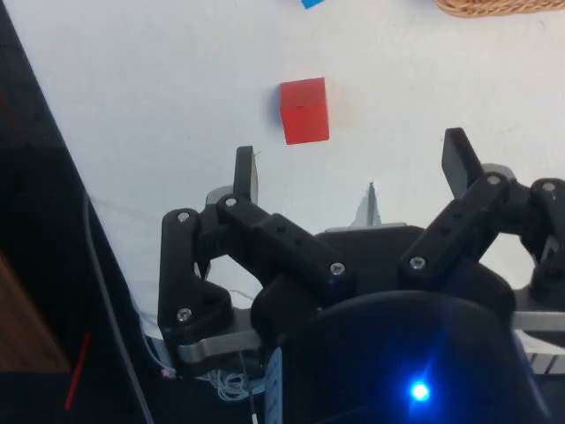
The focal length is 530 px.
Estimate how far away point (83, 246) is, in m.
1.471
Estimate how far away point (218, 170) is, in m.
0.693
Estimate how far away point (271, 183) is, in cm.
70.6
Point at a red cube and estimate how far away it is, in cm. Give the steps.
Position in the image: (303, 97)
Edges: (300, 80), (306, 141)
Size in the image = sqrt((306 - 300)^2 + (141 - 80)^2) = 61 px
Actual size ≈ 6.6 cm
Distance from the camera = focal length * actual size / size in the image = 530 * 6.6 / 61 = 57.3 cm
